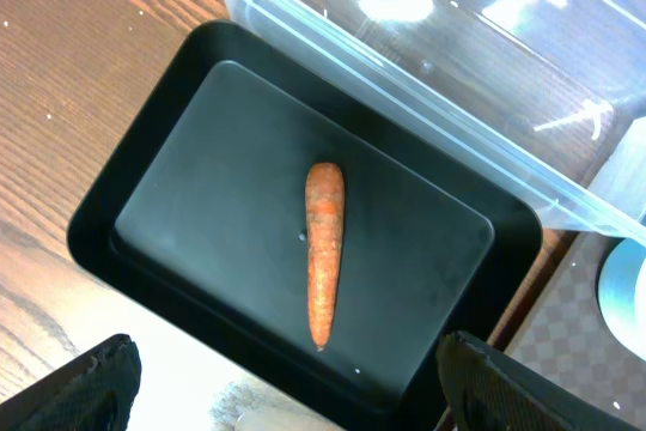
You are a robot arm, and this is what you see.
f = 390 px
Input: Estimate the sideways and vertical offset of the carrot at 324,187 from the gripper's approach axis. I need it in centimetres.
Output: 2.6 to the right, then 2.6 down
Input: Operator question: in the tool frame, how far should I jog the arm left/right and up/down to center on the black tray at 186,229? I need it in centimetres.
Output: 7.3 to the left, then 6.2 down
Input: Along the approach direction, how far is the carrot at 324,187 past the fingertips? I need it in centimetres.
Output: 17.3
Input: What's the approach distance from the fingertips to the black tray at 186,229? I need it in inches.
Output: 7.1
